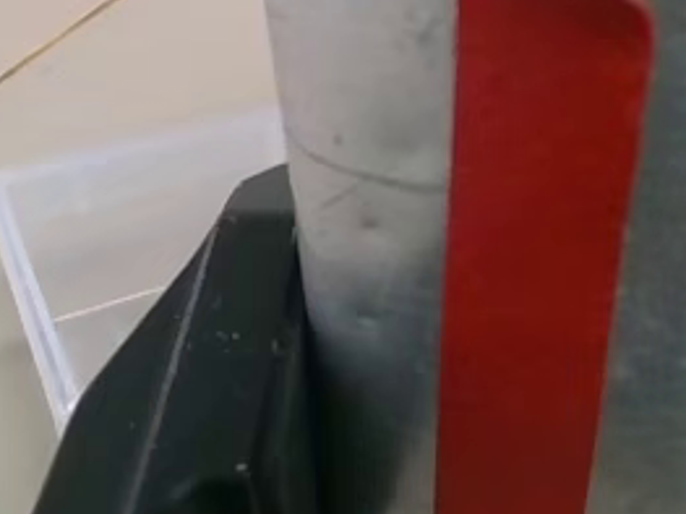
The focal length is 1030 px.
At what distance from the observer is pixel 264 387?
0.064 metres

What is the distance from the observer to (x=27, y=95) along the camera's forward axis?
1.318ft

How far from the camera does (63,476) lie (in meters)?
0.065

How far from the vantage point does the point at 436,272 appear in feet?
0.199

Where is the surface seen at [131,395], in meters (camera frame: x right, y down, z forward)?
(-0.013, 0.008, 0.067)

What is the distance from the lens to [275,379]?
0.065 m

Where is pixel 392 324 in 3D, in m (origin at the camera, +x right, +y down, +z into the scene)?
(0.003, 0.004, 0.064)

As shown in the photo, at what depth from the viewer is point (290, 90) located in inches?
2.54

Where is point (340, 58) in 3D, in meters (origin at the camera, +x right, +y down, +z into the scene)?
(0.000, -0.012, 0.059)

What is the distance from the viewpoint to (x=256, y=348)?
0.220ft

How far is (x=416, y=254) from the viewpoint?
0.061 metres

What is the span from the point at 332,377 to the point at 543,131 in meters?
0.024

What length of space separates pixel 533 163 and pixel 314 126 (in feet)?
0.048

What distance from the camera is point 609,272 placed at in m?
0.057
